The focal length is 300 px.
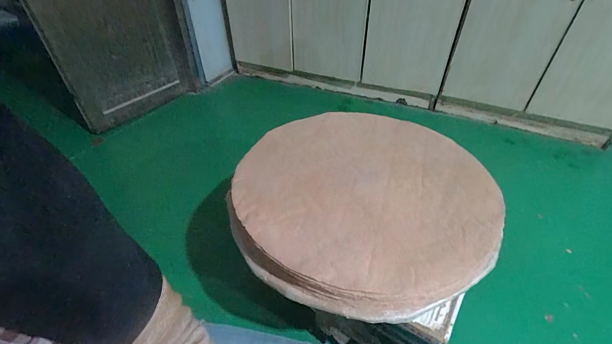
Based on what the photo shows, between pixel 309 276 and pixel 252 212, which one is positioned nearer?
pixel 309 276

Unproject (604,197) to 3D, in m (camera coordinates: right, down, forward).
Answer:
(0.982, 0.084, 0.989)

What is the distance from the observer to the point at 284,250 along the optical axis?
0.500 metres

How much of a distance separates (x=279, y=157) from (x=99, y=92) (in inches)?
34.70

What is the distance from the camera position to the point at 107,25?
1084mm

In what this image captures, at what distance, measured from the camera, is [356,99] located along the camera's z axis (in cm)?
149.0

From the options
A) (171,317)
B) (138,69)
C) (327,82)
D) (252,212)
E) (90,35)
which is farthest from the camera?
(327,82)

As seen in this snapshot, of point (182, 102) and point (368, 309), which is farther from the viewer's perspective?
point (182, 102)

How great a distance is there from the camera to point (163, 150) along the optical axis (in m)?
1.333

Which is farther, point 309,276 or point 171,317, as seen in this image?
point 309,276

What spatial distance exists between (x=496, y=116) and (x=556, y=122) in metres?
0.214

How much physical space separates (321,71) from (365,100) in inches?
12.20

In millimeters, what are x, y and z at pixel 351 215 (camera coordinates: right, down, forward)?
(87, 83, 570)

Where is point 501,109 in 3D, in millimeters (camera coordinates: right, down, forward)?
(841, -268, 1295)

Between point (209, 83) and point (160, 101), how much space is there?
9.56 inches

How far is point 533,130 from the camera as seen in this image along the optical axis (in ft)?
4.148

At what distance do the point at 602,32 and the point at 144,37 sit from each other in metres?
1.680

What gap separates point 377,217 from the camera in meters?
0.569

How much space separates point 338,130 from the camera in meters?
0.776

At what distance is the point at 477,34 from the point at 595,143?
639 millimetres

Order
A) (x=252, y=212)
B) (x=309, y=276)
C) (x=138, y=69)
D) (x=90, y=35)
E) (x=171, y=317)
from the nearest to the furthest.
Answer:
(x=171, y=317)
(x=309, y=276)
(x=252, y=212)
(x=90, y=35)
(x=138, y=69)

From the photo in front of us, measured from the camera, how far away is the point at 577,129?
1.208 m

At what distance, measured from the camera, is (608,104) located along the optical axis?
44.40 inches
